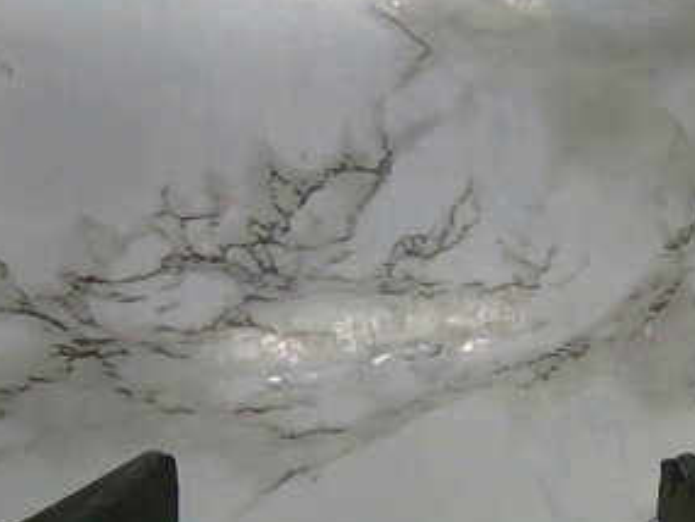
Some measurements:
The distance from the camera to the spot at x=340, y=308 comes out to 23.8 centimetres.
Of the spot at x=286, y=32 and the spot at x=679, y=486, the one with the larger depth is the spot at x=286, y=32.
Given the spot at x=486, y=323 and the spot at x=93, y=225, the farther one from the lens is the spot at x=486, y=323.
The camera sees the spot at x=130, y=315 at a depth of 21.9 centimetres.
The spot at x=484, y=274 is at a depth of 25.1 centimetres.
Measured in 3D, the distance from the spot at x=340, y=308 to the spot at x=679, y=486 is 12.0 centimetres.
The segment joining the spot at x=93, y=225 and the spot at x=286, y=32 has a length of 6.0 centimetres.
